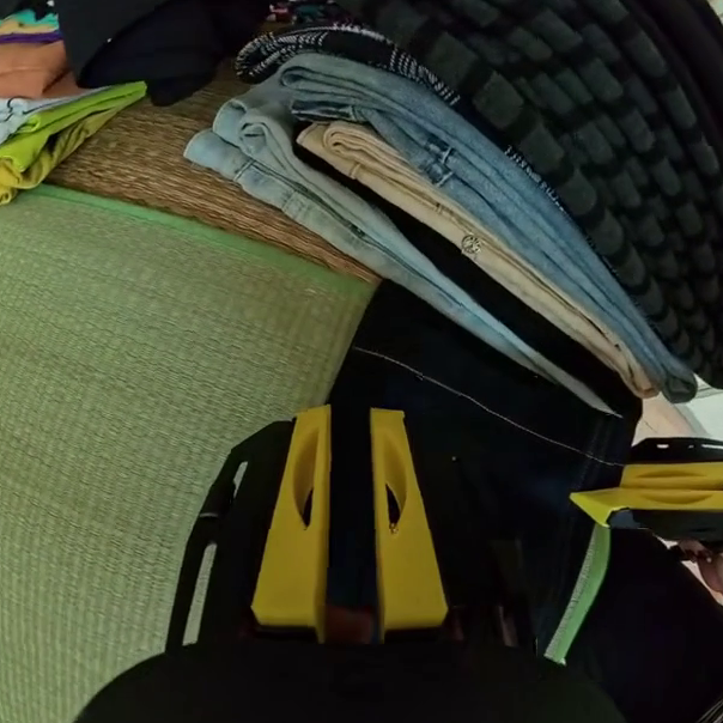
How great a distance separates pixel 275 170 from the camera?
0.235 metres

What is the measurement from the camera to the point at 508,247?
212mm

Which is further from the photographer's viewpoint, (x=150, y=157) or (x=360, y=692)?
(x=150, y=157)

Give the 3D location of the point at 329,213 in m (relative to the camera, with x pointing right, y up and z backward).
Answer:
(-0.024, 0.115, -0.251)

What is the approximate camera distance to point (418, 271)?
0.262 meters

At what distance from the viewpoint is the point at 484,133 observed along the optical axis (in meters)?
0.149

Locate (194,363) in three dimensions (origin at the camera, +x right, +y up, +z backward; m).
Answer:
(-0.112, 0.002, -0.212)

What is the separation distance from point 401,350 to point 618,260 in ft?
0.527

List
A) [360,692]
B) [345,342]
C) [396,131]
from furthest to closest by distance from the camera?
[345,342] → [396,131] → [360,692]

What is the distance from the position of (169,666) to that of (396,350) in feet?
0.765

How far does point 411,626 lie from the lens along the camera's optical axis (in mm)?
53

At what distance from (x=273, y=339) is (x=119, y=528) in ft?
0.546

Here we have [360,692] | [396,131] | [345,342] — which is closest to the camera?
[360,692]

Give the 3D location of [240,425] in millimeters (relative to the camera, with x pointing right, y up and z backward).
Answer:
(-79, -40, -208)

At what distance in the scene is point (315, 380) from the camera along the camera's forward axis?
0.760 ft

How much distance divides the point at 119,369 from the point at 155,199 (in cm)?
14.5

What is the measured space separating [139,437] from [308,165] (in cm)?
22.0

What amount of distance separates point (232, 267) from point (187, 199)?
0.259 ft

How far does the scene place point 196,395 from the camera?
0.206 meters

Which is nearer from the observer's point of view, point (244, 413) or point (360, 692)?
point (360, 692)

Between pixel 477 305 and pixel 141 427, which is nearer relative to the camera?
pixel 141 427

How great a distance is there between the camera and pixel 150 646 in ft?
0.452

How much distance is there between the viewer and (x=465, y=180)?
18.6 centimetres
